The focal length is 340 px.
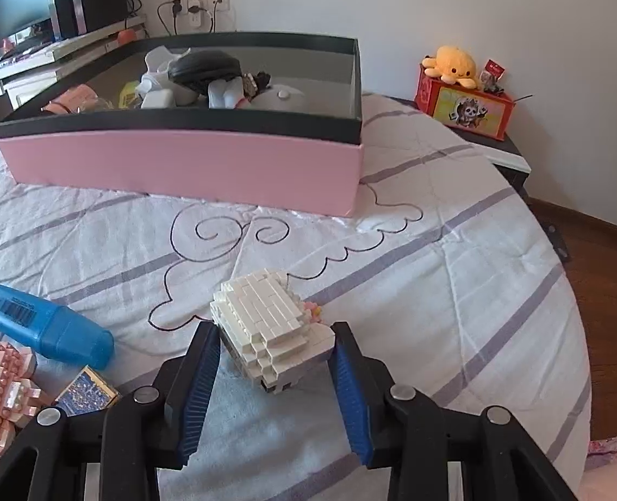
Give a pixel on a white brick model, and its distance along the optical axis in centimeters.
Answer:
[269, 330], 9.9 centimeters

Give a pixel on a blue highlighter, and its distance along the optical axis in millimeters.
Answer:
(44, 327), 108 millimeters

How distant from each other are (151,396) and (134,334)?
69mm

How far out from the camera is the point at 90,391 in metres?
0.097

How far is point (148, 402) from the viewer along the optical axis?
6.8 cm

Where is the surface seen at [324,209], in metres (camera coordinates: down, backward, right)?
(-0.023, -0.188, 0.009)

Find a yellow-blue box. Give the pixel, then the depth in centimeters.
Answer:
[87, 392], 9.7 centimeters

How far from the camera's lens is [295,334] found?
0.102m

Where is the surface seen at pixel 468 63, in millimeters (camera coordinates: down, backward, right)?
(-599, -883, 542)

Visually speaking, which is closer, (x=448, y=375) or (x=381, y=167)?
(x=448, y=375)

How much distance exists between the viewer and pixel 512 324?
14.2cm

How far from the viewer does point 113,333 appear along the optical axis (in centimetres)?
12.7

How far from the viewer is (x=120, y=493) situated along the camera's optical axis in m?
0.041

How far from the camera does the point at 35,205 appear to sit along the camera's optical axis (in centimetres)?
18.2

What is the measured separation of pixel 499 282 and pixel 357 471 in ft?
0.398

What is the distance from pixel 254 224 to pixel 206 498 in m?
0.136

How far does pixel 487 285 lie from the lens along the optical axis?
159mm

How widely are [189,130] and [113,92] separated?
9.44 inches

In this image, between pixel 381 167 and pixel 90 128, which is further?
pixel 381 167

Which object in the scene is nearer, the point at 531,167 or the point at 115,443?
the point at 115,443
